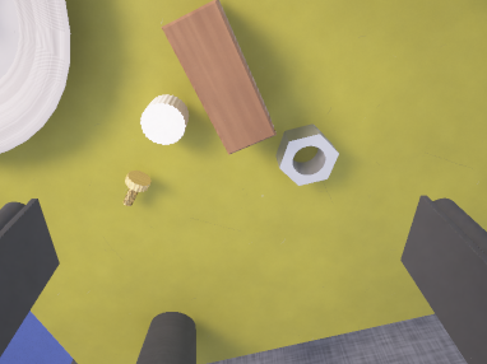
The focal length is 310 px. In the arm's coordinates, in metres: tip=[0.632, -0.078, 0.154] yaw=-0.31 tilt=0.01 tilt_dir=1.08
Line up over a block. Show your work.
Block: pixel (221, 77)
Where the gripper would land: (229, 105)
Gap right in the image ≈ -0.004 m
Gap up in the image ≈ 0.016 m
Image right, in the arm's axes = (cos(yaw), sin(yaw)) = (cos(-0.31), sin(-0.31)) = (0.952, -0.305)
Image up, in the arm's axes = (-sin(yaw), cos(yaw)) = (0.305, 0.952)
Move = gap right × image right + gap up × image up = -0.004 × (0.952, -0.305) + 0.016 × (0.305, 0.952) = (0.001, 0.016) m
Goal = tip + move = (0.632, -0.078) + (0.001, 0.016) = (0.633, -0.062) m
Length of the move = √(0.001² + 0.016²) = 0.016 m
Lined up before moving (within 0.02 m)? 0.016 < 0.02, so yes
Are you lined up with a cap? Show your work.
Cap: pixel (165, 120)
Where the gripper would land: (229, 105)
Gap right in the image ≈ -0.044 m
Gap up in the image ≈ -0.017 m
Image right, in the arm's axes = (cos(yaw), sin(yaw)) = (cos(-0.31), sin(-0.31)) = (0.952, -0.305)
Image up, in the arm's axes = (-sin(yaw), cos(yaw)) = (0.305, 0.952)
Move = gap right × image right + gap up × image up = -0.044 × (0.952, -0.305) + (-0.017) × (0.305, 0.952) = (-0.047, -0.003) m
Goal = tip + move = (0.632, -0.078) + (-0.047, -0.003) = (0.585, -0.081) m
Length of the move = √((-0.047)² + (-0.003)²) = 0.047 m
Lined up (within 0.02 m)? 0.047 ≥ 0.02, so no
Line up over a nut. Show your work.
Nut: pixel (312, 166)
Where the gripper would land: (229, 105)
Gap right in the image ≈ 0.065 m
Gap up in the image ≈ -0.061 m
Image right, in the arm's axes = (cos(yaw), sin(yaw)) = (cos(-0.31), sin(-0.31)) = (0.952, -0.305)
Image up, in the arm's axes = (-sin(yaw), cos(yaw)) = (0.305, 0.952)
Move = gap right × image right + gap up × image up = 0.065 × (0.952, -0.305) + (-0.061) × (0.305, 0.952) = (0.043, -0.078) m
Goal = tip + move = (0.632, -0.078) + (0.043, -0.078) = (0.675, -0.156) m
Length of the move = √(0.043² + (-0.078)²) = 0.089 m
Lined up before moving (within 0.02 m)? 0.089 ≥ 0.02, so no
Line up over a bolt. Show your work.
Bolt: pixel (135, 185)
Where the gripper would land: (229, 105)
Gap right in the image ≈ -0.072 m
Gap up in the image ≈ -0.071 m
Image right, in the arm's axes = (cos(yaw), sin(yaw)) = (cos(-0.31), sin(-0.31)) = (0.952, -0.305)
Image up, in the arm's axes = (-sin(yaw), cos(yaw)) = (0.305, 0.952)
Move = gap right × image right + gap up × image up = -0.072 × (0.952, -0.305) + (-0.071) × (0.305, 0.952) = (-0.090, -0.046) m
Goal = tip + move = (0.632, -0.078) + (-0.090, -0.046) = (0.542, -0.124) m
Length of the move = √((-0.090)² + (-0.046)²) = 0.101 m
Lined up before moving (within 0.02 m)? 0.101 ≥ 0.02, so no
